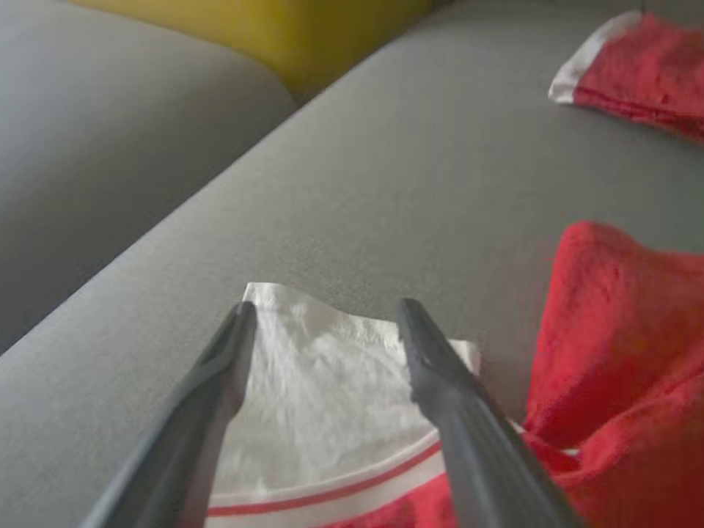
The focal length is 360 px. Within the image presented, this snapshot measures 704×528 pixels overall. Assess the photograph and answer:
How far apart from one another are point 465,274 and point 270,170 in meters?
0.186

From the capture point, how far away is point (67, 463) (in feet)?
0.553

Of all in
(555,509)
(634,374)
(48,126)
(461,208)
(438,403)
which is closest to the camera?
(555,509)

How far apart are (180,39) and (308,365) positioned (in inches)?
24.05

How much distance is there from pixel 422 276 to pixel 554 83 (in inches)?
8.80

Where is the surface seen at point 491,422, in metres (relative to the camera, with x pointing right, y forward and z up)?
(0.026, 0.067, -0.029)

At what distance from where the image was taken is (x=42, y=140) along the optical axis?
37.9 cm

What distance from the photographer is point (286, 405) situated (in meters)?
0.182

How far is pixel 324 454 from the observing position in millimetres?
168

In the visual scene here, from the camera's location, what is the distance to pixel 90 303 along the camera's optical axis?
0.241 m

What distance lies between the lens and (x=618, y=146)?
1.011 feet

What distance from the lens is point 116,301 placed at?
0.237 metres

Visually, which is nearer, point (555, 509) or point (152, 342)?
point (555, 509)

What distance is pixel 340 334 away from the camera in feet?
0.671

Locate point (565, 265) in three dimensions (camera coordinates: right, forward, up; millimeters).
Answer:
(120, 210, -1)

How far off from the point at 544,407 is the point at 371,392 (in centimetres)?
8.0

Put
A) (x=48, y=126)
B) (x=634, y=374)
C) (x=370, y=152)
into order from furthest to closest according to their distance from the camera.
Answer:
(x=48, y=126) → (x=370, y=152) → (x=634, y=374)

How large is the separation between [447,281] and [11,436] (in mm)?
272

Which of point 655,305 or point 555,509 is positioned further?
point 655,305

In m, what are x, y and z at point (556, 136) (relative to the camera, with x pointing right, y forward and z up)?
(0.172, 0.314, 0.107)

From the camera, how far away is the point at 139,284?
0.245m

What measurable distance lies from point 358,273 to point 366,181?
0.301ft

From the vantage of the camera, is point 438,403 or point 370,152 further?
point 370,152
